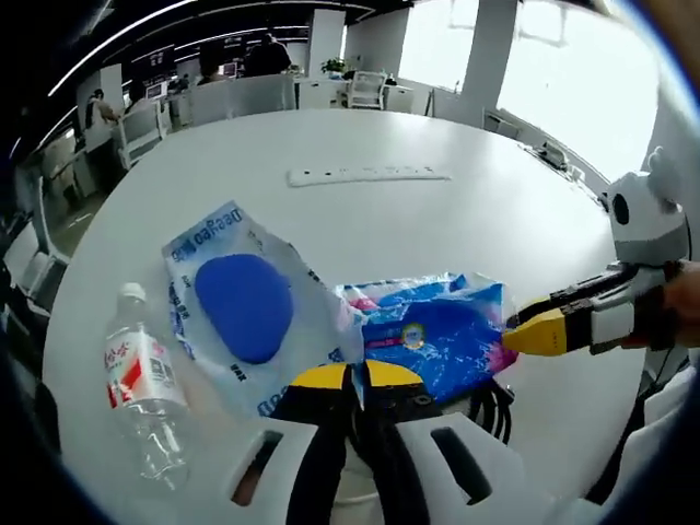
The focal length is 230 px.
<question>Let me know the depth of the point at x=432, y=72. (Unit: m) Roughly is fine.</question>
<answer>2.52 m</answer>
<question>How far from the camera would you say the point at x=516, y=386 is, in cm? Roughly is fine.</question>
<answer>14 cm</answer>
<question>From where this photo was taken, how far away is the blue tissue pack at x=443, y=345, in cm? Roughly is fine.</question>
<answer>14 cm</answer>
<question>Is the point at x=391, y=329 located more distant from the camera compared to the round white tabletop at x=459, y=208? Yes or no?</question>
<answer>no</answer>
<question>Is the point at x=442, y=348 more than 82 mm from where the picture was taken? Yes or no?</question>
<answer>yes</answer>
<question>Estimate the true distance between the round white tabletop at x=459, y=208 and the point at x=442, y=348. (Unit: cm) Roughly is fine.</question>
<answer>25 cm</answer>
